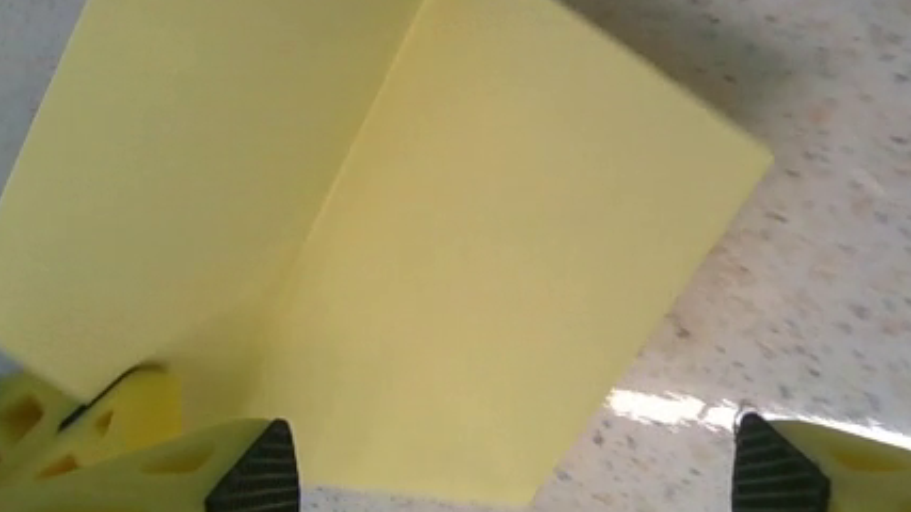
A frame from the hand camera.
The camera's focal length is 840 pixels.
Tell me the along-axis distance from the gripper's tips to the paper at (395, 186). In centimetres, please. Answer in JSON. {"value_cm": 11.3}
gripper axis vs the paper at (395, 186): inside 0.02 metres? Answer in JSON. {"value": false}
